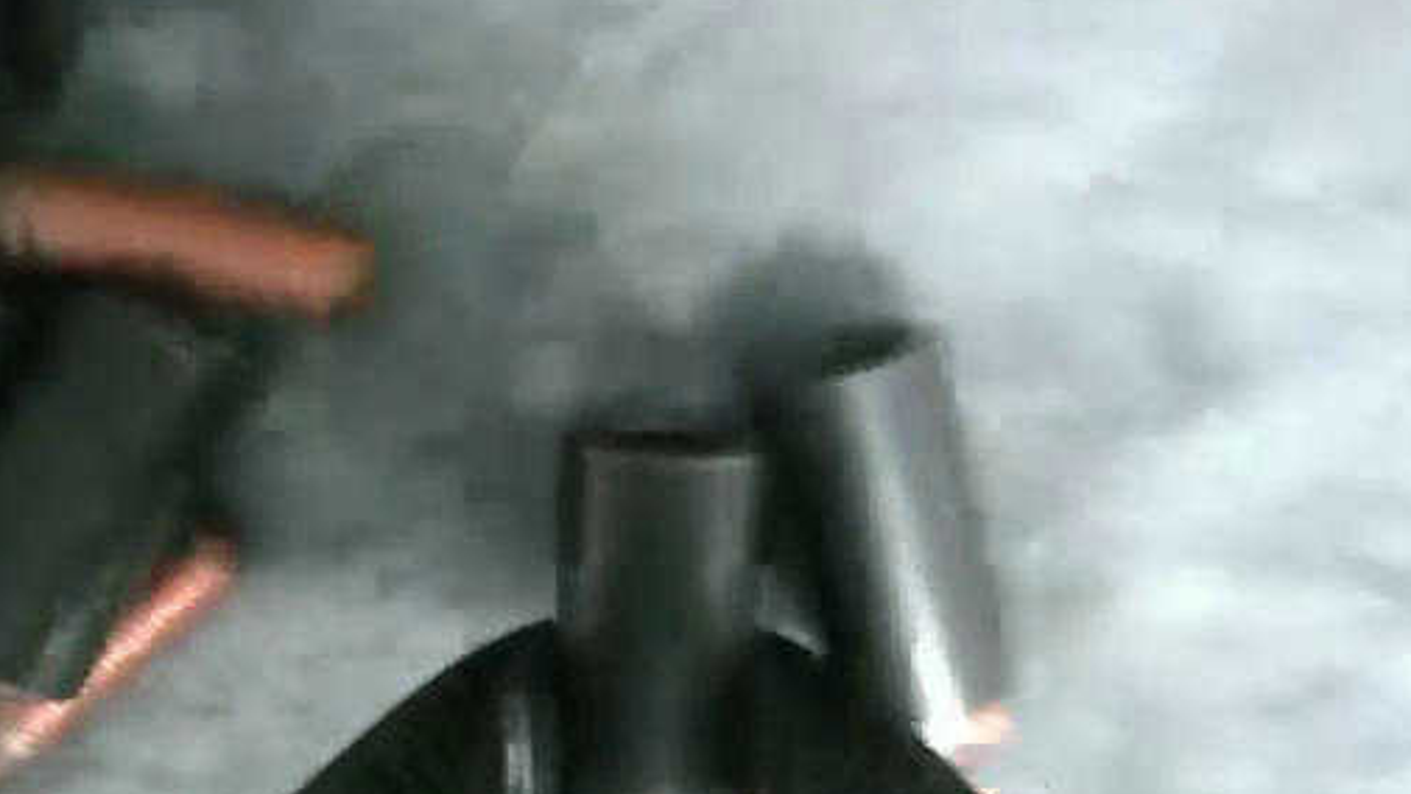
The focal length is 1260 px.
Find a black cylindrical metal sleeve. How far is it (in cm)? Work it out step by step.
Position in the image: (660, 557)
Opposite edges: (563, 634), (752, 634)
Span in the image = 752 - 563 = 189 px
Actual span ≈ 1.7 cm
Depth = focal length · actual span / span in the image = 1260 · 1.7 / 189 = 11.3 cm
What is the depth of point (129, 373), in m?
0.112
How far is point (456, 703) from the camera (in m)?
0.110
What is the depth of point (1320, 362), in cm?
11.9
